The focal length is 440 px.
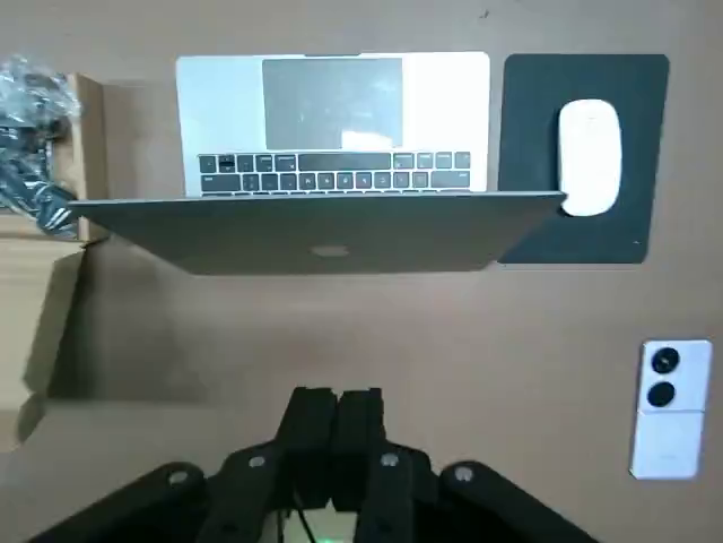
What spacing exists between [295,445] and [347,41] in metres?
0.41

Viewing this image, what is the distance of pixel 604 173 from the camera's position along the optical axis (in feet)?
1.39

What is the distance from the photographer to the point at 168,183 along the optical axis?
0.45 metres

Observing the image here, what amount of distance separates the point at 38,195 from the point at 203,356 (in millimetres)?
226

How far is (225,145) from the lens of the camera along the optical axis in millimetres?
437

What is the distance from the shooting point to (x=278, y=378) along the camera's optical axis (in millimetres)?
485

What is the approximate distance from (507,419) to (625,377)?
139 millimetres

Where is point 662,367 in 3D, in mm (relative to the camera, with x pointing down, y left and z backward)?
(101, -330, -480)

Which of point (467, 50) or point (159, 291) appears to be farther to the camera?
point (159, 291)

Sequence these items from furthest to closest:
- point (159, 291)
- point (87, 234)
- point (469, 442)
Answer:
point (469, 442)
point (159, 291)
point (87, 234)

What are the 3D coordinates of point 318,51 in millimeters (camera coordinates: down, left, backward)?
(-220, 46, -426)

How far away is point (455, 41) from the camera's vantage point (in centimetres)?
42.5

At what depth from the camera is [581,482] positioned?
1.669ft

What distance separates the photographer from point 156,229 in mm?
302

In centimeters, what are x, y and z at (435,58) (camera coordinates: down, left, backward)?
(-21.2, -6.9, -42.3)

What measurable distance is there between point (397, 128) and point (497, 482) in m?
0.39

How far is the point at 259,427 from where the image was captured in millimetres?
495

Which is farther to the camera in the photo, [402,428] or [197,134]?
[402,428]

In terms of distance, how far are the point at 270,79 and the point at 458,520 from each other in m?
0.43

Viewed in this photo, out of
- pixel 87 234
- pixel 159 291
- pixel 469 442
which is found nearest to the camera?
pixel 87 234

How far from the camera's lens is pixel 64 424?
495 mm

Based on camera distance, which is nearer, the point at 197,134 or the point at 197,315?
the point at 197,134

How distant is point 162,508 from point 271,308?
1.267 feet
